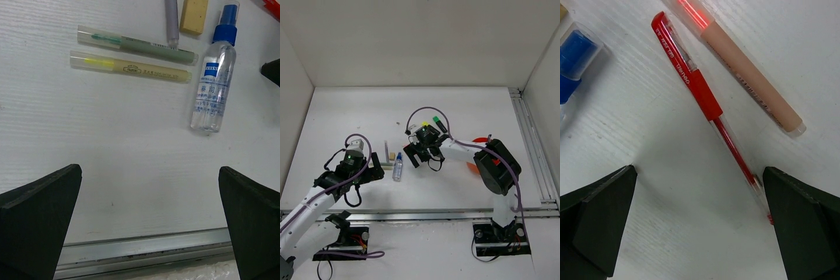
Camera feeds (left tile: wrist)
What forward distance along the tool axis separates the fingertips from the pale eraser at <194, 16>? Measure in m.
~0.154 m
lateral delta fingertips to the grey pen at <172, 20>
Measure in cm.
Right: 2.0 cm
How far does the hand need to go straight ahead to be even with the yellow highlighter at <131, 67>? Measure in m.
~0.110 m
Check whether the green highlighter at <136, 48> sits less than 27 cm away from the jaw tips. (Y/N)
Y
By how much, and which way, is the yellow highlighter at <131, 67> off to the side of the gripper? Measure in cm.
Left: 2.0 cm
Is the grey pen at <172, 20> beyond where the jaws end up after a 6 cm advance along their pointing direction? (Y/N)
Y
